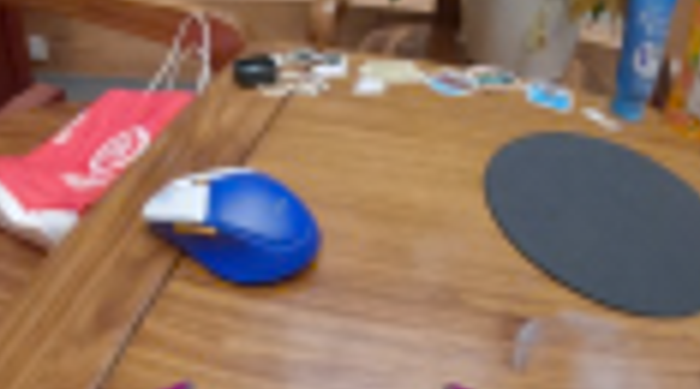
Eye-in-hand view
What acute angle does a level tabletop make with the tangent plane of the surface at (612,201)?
~1°
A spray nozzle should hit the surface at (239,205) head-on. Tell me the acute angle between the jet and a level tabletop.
~76°
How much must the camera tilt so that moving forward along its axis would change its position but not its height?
~36°
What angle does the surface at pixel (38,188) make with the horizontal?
~25°
